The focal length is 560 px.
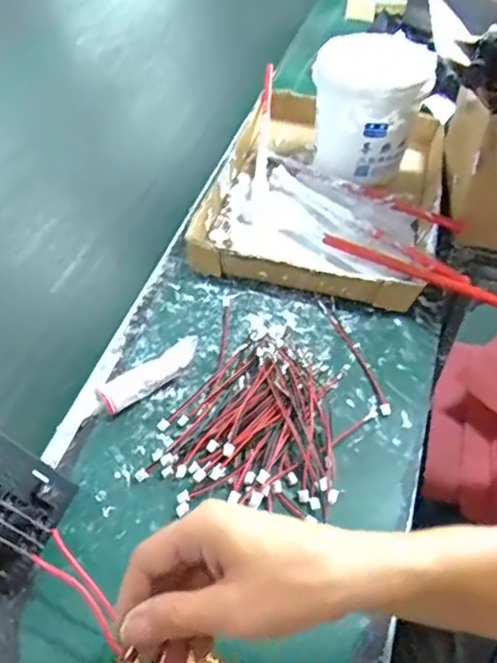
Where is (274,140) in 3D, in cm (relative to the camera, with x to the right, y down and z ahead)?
(3.4, -24.9, 75.6)

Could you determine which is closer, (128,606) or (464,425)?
(128,606)

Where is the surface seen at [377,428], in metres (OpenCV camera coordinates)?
(0.106, 0.080, 0.459)

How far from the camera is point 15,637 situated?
35.3 centimetres

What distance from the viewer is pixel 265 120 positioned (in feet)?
2.42

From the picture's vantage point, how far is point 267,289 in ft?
1.86

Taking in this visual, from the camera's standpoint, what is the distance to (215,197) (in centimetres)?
62.9

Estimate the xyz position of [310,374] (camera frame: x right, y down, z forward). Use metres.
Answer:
(0.053, 0.037, 0.481)

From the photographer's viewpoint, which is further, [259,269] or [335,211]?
[335,211]

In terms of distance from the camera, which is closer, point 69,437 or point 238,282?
point 69,437

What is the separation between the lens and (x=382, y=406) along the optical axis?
0.47 m

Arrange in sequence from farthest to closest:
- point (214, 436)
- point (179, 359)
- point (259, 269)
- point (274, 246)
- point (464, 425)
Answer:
point (464, 425), point (274, 246), point (259, 269), point (179, 359), point (214, 436)

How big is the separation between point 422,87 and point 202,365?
1.266ft

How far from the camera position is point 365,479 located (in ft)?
1.40

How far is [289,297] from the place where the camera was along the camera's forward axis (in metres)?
0.56

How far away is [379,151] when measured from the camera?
2.150 ft

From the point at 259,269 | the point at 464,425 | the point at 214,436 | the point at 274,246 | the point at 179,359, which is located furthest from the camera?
the point at 464,425

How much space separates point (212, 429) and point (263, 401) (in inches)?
1.87

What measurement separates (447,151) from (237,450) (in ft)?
1.55

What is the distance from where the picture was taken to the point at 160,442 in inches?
17.69

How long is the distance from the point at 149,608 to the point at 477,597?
170 mm

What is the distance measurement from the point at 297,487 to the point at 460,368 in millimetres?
727
